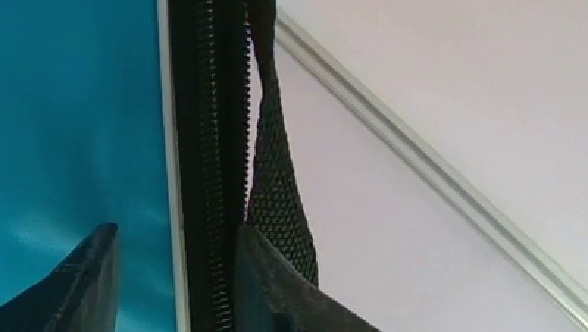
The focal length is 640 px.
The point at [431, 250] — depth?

It's 83 centimeters away.

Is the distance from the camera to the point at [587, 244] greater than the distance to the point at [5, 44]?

yes

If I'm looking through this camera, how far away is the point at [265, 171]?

Approximately 14 centimeters.

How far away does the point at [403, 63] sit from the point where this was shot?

Around 69 centimeters.

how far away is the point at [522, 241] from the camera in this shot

Its depth is about 83 centimeters.

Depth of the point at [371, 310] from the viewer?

It's roughly 82 centimeters from the lens.

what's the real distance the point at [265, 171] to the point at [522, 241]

About 75 centimeters, straight-line.

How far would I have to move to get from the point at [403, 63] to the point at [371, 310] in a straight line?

It's about 31 centimeters.

